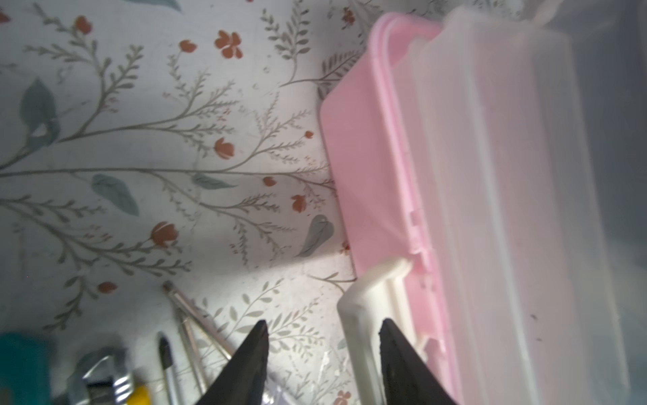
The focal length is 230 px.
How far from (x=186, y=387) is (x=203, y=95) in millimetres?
147

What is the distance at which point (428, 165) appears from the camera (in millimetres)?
99

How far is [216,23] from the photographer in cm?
13.5

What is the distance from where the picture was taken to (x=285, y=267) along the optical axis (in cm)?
14.9

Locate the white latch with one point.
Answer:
[367, 308]

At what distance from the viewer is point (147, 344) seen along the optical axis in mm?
111

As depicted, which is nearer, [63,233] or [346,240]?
[63,233]

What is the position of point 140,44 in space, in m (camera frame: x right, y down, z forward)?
(-0.094, -0.076, 0.116)

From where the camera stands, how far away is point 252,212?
0.460ft

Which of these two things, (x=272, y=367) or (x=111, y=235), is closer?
(x=111, y=235)

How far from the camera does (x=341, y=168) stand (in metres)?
0.16

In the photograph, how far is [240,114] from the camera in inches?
5.49

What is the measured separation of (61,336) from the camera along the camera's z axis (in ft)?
0.32

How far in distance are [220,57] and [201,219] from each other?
0.09 m

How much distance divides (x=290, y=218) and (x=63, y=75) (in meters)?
0.12

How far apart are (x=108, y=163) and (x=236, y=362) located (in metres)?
0.10

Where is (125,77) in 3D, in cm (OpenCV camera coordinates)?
(-9.9, -5.8, 11.2)
